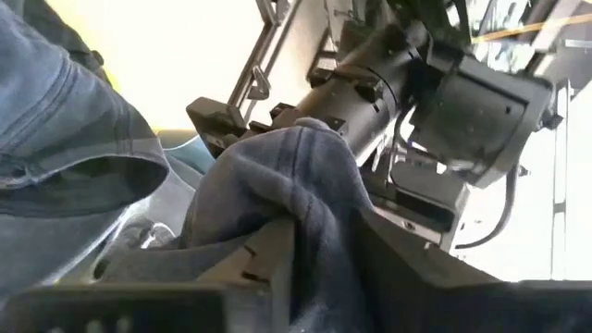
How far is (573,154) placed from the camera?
2.340 m

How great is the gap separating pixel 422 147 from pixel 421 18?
8.5 centimetres

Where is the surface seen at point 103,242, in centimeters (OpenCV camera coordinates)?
(-17.8, 6.9, 26.7)

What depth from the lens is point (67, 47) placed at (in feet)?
0.772

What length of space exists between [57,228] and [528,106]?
0.342 meters

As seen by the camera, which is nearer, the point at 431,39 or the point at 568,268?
the point at 431,39

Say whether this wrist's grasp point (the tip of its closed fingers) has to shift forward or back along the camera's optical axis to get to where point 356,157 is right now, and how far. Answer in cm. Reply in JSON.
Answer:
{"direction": "forward", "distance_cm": 6.0}

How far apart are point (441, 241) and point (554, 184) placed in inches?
119.42

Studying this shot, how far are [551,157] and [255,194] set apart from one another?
3138 mm

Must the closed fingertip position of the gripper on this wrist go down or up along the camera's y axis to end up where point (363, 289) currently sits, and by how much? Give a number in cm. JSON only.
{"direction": "down", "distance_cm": 2.0}

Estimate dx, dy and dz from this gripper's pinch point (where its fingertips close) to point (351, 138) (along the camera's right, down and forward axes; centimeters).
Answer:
(1.8, -3.4, 5.9)

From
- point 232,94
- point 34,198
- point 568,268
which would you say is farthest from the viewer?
point 568,268

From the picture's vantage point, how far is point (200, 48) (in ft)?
1.458

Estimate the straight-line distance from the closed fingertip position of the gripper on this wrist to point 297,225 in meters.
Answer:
0.021

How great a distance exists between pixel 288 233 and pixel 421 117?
0.154 meters

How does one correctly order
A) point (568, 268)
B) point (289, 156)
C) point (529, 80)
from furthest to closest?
point (568, 268) > point (529, 80) > point (289, 156)

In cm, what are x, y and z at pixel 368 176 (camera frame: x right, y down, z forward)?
(3.6, 0.5, 15.7)

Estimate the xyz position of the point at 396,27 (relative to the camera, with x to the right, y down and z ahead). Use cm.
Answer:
(6.7, -9.8, 21.0)

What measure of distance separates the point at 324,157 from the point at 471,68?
0.143 m

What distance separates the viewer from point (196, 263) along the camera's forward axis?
0.094 metres

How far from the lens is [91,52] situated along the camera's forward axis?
0.254 m

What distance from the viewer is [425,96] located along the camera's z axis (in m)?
0.204

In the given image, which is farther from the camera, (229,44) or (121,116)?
(229,44)

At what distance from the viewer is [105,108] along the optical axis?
241 millimetres

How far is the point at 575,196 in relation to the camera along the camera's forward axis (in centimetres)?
230.5

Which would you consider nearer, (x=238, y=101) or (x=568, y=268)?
(x=238, y=101)

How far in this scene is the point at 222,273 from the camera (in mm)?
60
